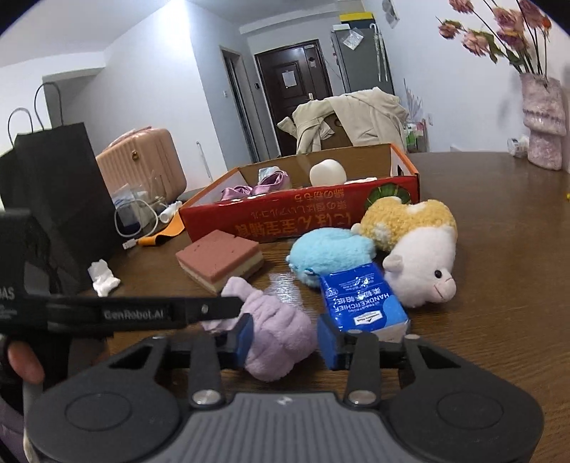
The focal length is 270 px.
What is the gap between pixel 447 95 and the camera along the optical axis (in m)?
1.05

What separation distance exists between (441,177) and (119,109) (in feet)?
11.71

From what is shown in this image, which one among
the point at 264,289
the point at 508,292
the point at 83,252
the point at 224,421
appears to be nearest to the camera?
the point at 224,421

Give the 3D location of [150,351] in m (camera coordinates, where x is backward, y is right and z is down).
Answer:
(-0.080, -0.048, 0.033)

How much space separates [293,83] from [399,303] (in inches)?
187.77

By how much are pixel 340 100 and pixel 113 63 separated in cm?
315.8

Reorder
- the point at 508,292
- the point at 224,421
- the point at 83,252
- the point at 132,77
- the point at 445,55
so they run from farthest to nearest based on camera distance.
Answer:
the point at 132,77
the point at 445,55
the point at 83,252
the point at 508,292
the point at 224,421

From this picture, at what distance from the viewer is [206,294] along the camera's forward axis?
0.937ft

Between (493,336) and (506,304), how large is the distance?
4.1 cm

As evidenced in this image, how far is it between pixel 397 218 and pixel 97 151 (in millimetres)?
4073

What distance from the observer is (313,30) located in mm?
3186

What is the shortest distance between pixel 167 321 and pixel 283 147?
4863mm

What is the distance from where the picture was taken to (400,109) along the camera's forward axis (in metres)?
0.93

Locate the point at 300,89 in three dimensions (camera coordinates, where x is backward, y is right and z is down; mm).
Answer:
(-3907, 225, -2881)

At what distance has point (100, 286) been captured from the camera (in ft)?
1.17

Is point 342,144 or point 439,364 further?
point 342,144

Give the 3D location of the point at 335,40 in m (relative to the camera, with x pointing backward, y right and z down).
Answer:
(-2.107, 0.524, -2.338)

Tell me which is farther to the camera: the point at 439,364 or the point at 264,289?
the point at 264,289

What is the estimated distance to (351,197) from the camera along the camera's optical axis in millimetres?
288

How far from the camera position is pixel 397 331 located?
0.16m

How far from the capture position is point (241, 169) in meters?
0.53

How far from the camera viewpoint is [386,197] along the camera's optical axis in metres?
0.26

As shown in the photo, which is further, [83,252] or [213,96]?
[213,96]
